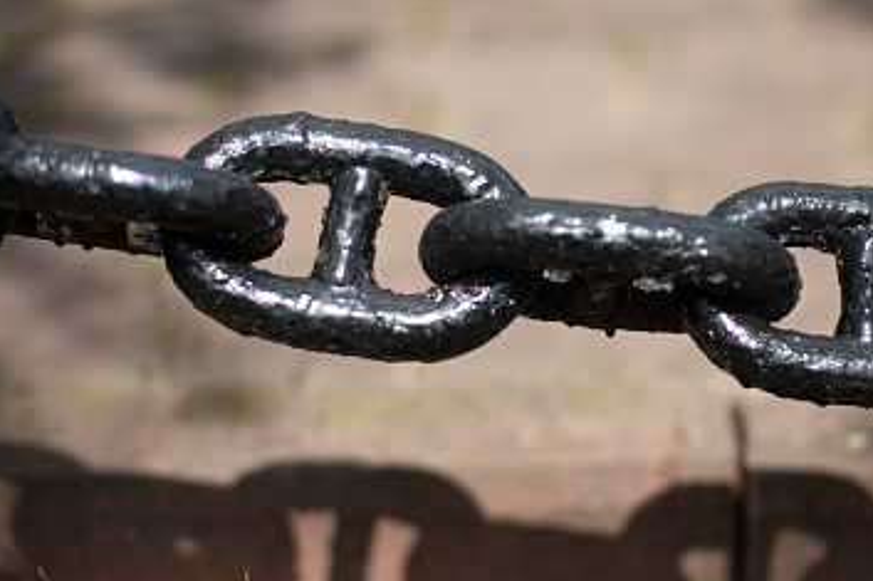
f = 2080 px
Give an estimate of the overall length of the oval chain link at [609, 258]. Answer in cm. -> 11.0 centimetres.
